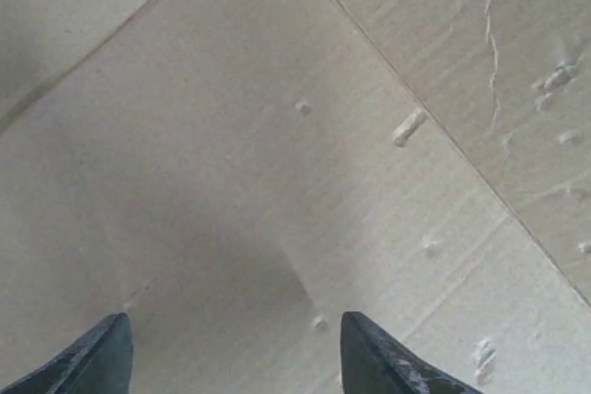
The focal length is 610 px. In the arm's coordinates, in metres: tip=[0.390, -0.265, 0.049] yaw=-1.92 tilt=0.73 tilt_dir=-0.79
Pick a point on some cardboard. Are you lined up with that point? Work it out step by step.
Cardboard: pixel (162, 100)
Going straight down, the gripper lands at: (207, 305)
Gap right in the image ≈ -0.007 m
Gap up in the image ≈ 0.054 m
Image right, in the arm's axes = (cos(yaw), sin(yaw)) = (cos(-1.92), sin(-1.92)) = (-0.342, -0.940)
Image up, in the arm's axes = (-sin(yaw), cos(yaw)) = (0.940, -0.342)
Move = gap right * image right + gap up * image up = -0.007 * (-0.342, -0.940) + 0.054 * (0.940, -0.342) = (0.053, -0.012) m
New position = tip + move = (0.390, -0.265) + (0.053, -0.012) = (0.443, -0.277) m
Length of the move = sqrt(0.053^2 + (-0.012)^2) = 0.054 m
Lined up (within 0.02 m)? 0.054 >= 0.02, so no
